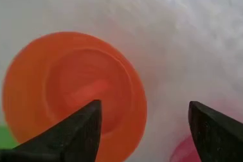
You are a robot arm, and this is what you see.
Gripper pointing at the red bowl @ 73,96 with under 4 centimeters of offset from its axis? Return a boolean.
Answer: False
Still short of the red bowl @ 73,96 after the jaws advance 16 centimeters straight ahead? Return a boolean.
Answer: False
